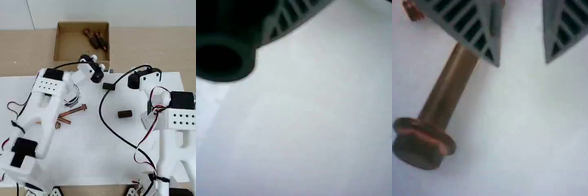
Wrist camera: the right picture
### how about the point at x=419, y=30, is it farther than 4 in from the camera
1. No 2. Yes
2

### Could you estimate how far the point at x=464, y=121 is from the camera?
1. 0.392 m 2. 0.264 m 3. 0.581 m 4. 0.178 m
4

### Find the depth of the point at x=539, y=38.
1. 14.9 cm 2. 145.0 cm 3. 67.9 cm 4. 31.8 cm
1

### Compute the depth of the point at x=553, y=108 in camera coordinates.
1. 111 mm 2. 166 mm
2

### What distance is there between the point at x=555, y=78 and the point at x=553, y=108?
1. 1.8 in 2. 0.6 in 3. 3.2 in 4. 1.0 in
4

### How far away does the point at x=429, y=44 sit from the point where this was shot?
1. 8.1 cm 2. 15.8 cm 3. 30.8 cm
2

